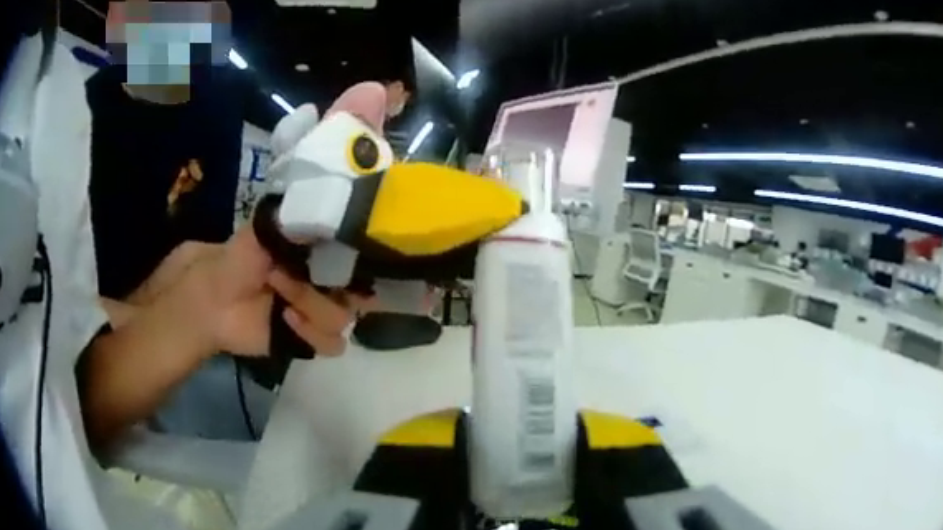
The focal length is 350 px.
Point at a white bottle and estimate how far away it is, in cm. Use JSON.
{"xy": [524, 403], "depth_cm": 9.1}
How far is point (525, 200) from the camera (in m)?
0.11
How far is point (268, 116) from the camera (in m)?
4.25
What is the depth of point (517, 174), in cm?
11.3
